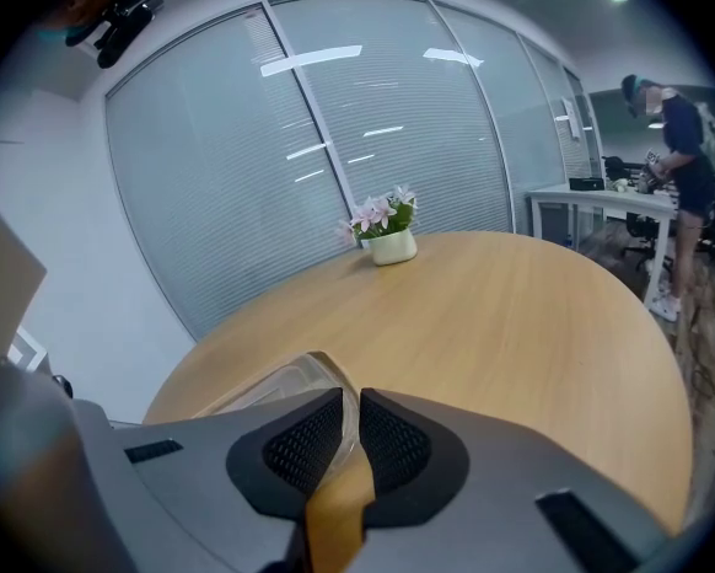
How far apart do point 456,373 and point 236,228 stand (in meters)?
0.928

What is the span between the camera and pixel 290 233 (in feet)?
2.625

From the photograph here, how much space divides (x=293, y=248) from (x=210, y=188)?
0.474 meters

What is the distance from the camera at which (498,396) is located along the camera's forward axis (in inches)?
4.56

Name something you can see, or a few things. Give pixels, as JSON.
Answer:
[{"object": "container", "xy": [280, 383]}, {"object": "person", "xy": [684, 137]}]

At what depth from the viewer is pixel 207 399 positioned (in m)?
0.218

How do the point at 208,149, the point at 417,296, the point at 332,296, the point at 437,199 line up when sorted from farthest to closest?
the point at 437,199 > the point at 208,149 > the point at 332,296 > the point at 417,296

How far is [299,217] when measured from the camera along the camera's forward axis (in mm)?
788

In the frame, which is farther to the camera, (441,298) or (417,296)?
(417,296)

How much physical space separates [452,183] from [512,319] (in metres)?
0.992

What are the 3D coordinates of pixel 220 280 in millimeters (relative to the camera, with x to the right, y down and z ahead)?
(-661, -33, 780)

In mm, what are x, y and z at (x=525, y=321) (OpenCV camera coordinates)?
(193, 38, 169)

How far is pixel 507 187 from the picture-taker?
3.169 ft

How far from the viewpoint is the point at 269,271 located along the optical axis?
827 mm

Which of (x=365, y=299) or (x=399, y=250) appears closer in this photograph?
(x=365, y=299)

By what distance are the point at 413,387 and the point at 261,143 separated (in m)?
0.985

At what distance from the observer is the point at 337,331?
0.286 meters

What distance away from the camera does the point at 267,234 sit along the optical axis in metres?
0.777
